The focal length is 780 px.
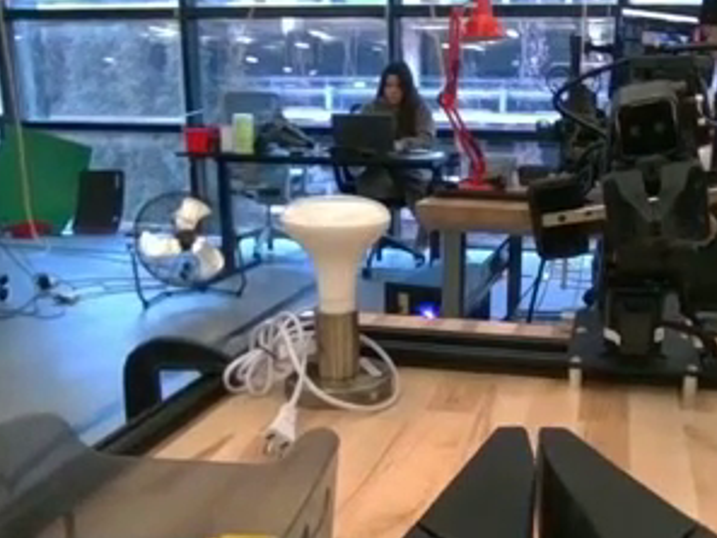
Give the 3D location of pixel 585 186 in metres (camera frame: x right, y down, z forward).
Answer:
(0.178, -0.064, 0.601)

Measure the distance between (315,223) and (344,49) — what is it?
4.83 meters

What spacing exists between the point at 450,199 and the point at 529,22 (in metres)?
3.15

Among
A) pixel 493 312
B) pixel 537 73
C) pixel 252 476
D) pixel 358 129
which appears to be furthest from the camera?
pixel 537 73

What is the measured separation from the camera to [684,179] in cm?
52.8

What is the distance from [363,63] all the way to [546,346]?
468.7 cm

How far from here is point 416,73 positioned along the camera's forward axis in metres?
5.13

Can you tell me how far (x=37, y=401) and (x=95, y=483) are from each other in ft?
9.39

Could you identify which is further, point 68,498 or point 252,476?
point 68,498

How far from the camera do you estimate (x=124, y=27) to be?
577.3cm

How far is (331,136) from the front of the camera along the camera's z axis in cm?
456.0

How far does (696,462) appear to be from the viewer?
552 millimetres

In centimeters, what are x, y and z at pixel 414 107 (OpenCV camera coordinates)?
(34.0, -94.1, 464.6)

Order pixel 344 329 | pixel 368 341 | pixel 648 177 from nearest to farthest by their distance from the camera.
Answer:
pixel 648 177 → pixel 344 329 → pixel 368 341

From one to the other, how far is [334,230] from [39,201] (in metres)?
5.45

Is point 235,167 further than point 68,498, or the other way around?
point 235,167

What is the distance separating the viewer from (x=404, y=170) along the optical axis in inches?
172.01

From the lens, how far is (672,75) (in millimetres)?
593

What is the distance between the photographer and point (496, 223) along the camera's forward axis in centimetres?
203.8

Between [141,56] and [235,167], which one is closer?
[235,167]

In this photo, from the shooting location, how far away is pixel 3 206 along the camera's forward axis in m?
5.59

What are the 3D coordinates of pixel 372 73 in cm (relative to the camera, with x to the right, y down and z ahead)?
(11.5, -127.3, 525.0)

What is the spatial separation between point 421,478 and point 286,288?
406.2 centimetres
